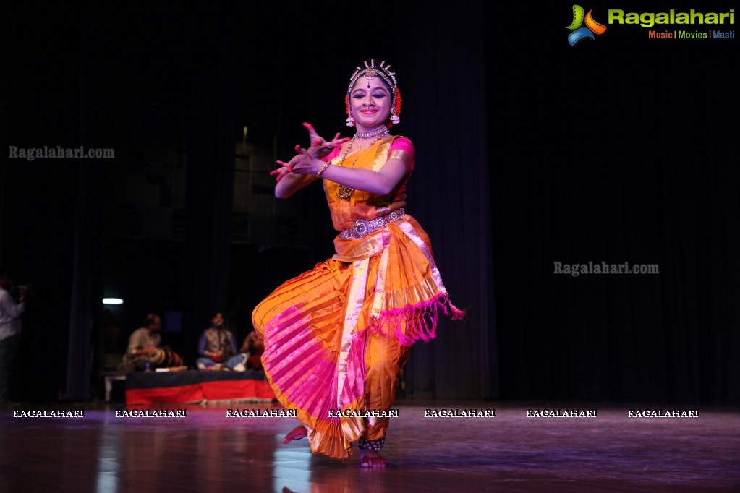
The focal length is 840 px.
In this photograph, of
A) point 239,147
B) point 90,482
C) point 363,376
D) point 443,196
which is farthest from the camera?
point 239,147

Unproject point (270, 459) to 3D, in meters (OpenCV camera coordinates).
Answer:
(-0.38, 0.81, 3.20)

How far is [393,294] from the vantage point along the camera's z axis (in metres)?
3.07

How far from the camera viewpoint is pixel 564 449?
142 inches

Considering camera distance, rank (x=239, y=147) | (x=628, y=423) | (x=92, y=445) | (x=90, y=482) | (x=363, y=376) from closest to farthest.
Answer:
1. (x=90, y=482)
2. (x=363, y=376)
3. (x=92, y=445)
4. (x=628, y=423)
5. (x=239, y=147)

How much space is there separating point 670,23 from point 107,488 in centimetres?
751

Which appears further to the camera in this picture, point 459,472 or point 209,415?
point 209,415

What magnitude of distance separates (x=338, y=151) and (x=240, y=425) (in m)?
2.56

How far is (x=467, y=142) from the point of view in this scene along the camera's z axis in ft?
31.3

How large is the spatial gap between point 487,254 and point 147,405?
3.96 meters

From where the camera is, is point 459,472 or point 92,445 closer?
point 459,472

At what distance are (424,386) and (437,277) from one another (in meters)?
6.76

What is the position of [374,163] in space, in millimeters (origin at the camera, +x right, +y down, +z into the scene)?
(16, -310, 3150)

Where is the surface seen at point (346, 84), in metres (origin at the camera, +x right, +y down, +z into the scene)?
(-0.30, -2.03, 10.55)

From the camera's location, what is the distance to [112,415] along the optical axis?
21.4 feet

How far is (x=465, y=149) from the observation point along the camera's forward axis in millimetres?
9547

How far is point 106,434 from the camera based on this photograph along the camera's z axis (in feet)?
14.6

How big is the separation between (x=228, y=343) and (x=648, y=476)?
722 cm

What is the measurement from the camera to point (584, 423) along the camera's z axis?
5.45m

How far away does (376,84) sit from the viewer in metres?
3.31

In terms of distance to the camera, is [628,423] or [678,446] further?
[628,423]

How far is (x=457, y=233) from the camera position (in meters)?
9.58

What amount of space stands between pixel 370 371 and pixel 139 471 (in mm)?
844
